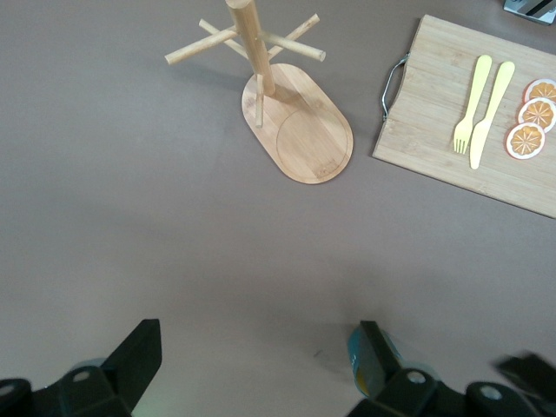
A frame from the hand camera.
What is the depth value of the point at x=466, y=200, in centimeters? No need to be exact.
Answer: 57 centimeters.
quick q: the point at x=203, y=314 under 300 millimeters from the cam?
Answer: No.
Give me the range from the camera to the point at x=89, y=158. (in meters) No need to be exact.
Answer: 0.60 meters.
